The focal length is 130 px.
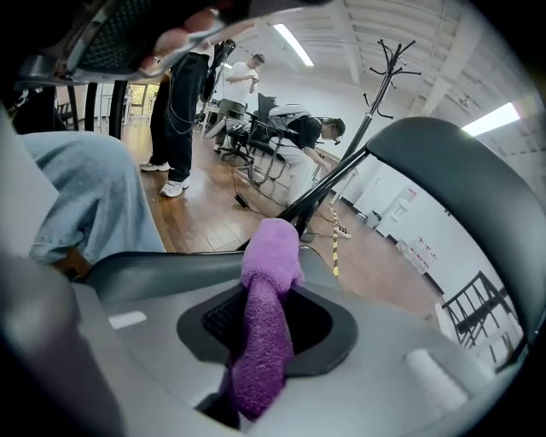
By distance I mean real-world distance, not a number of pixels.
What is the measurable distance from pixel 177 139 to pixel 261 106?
3.459 ft

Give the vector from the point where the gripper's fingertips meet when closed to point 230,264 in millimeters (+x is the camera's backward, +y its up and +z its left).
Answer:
(-52, -11, 46)

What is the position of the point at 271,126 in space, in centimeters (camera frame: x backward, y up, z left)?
(-118.5, 92.7, -0.4)

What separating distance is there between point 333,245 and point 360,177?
2225mm

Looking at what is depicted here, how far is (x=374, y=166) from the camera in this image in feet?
7.214

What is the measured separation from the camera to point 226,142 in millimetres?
1866

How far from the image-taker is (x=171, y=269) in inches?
4.64

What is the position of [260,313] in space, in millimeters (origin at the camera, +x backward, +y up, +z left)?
(-71, -63, 7)

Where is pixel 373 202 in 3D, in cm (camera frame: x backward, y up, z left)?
(-227.2, 27.1, -212.9)

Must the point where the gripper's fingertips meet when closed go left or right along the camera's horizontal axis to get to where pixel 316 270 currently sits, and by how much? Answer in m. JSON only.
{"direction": "right", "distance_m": 0.089}

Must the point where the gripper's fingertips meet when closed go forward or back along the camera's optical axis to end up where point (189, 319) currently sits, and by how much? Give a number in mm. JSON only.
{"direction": "back", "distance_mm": 63}

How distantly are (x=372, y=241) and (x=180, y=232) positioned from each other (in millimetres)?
2271

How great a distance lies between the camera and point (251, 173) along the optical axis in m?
1.451

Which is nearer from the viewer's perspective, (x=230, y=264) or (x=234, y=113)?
(x=230, y=264)

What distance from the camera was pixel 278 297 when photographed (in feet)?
0.271

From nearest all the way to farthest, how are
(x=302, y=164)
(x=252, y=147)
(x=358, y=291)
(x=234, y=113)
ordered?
(x=358, y=291)
(x=302, y=164)
(x=252, y=147)
(x=234, y=113)

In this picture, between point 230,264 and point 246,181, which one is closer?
point 230,264

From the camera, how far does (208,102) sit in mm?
3066

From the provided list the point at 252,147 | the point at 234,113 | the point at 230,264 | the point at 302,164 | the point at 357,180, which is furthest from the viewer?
the point at 357,180

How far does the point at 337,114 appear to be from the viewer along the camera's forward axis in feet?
7.248

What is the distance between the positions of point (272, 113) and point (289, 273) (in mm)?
1496

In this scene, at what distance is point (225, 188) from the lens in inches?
44.59

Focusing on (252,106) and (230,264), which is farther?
(252,106)

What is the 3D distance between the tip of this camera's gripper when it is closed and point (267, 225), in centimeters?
4.5

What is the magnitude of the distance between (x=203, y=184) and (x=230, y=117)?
4.274 ft

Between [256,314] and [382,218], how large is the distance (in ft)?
10.263

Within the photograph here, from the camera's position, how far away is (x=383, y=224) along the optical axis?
2.160 meters
